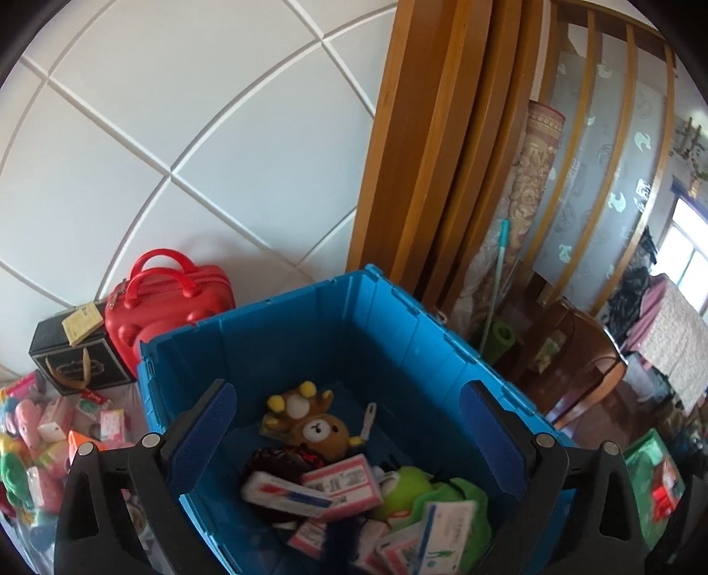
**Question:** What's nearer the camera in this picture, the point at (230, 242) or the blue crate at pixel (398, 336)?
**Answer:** blue crate at pixel (398, 336)

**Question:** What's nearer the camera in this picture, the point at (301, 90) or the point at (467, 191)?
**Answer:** point at (301, 90)

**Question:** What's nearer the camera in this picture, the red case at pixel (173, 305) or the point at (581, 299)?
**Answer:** red case at pixel (173, 305)

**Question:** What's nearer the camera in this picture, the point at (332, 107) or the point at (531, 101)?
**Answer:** point at (332, 107)

